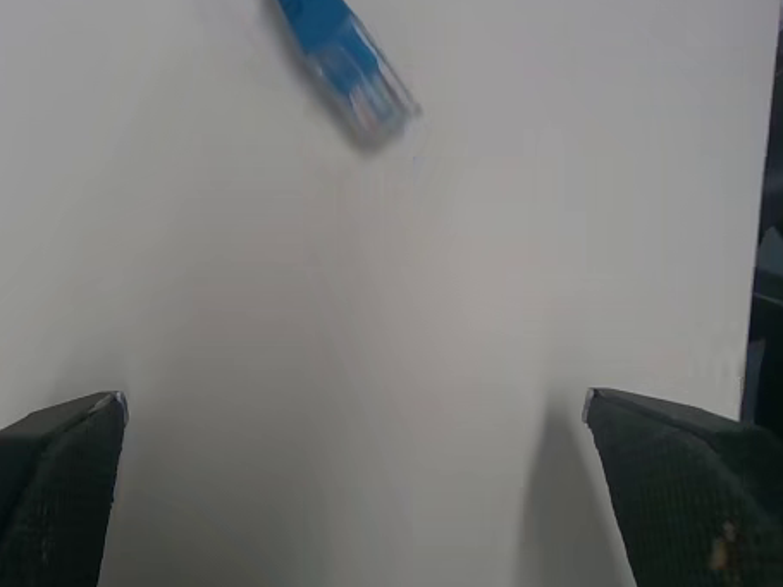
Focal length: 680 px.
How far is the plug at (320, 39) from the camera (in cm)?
12.2
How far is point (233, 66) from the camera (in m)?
0.122
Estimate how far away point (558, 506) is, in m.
0.106
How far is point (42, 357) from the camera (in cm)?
10.3
